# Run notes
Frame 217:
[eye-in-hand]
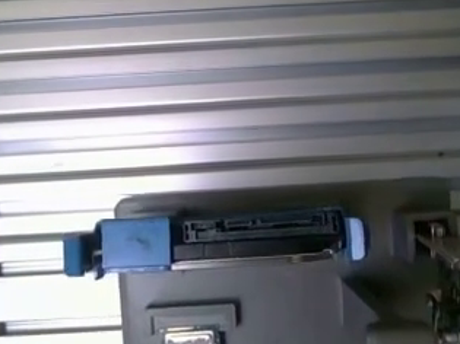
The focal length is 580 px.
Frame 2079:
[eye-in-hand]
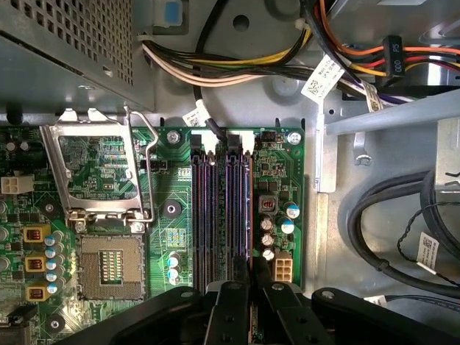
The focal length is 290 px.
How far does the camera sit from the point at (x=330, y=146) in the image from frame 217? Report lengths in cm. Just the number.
37.5
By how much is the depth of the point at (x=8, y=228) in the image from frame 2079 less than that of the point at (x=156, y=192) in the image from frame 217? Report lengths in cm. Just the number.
20.2
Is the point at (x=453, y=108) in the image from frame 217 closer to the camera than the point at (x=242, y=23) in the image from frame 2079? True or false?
false
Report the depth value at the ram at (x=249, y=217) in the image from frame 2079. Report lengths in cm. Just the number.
16.5
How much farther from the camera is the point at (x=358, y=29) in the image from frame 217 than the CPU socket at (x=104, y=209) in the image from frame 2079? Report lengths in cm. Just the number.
20.6
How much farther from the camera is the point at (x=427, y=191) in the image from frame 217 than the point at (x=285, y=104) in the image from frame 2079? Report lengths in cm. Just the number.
18.4
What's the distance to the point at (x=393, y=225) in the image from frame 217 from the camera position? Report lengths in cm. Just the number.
36.3
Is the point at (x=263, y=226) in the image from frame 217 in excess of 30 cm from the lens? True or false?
false
